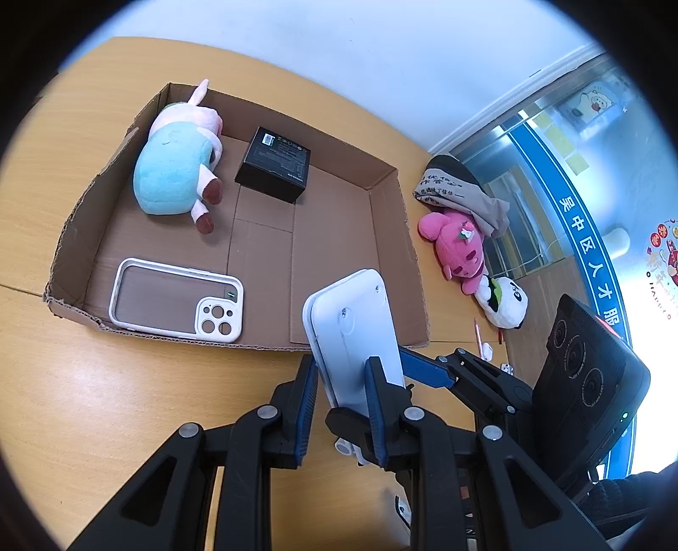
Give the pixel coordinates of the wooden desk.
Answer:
[106, 402]

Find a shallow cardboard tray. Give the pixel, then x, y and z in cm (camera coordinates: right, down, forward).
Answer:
(339, 237), at (-0.2, -8.9, 41.0)

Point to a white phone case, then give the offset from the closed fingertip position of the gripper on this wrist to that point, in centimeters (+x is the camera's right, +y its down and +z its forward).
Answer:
(178,301), offset (-17.1, -2.6, 10.6)

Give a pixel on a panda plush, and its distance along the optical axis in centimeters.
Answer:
(504, 305), 59.7 centimeters

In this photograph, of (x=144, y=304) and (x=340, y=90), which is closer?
(x=144, y=304)

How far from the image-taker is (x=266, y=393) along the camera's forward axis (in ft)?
0.879

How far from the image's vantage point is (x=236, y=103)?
0.935ft

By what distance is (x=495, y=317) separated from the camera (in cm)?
61.7

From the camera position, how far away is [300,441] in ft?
0.235

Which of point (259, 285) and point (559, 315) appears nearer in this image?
point (559, 315)

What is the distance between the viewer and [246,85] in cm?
42.8

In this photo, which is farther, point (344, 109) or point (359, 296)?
point (344, 109)

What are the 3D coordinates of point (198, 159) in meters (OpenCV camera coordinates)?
(-0.140, -0.132, 0.204)

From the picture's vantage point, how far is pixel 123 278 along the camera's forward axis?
0.202 meters

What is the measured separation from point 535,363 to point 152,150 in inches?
38.55

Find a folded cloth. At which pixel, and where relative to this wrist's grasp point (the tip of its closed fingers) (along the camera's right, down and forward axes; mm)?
(457, 191), offset (308, -303, 467)

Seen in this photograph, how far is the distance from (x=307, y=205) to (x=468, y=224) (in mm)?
359

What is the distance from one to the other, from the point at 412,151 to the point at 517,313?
2.080 ft

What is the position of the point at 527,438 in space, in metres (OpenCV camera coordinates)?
(0.113, 0.087, 0.108)

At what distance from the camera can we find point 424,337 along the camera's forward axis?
1.136ft

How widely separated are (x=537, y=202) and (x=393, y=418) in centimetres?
93.6

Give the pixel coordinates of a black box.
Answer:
(273, 163)

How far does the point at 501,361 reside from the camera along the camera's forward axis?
0.655 meters
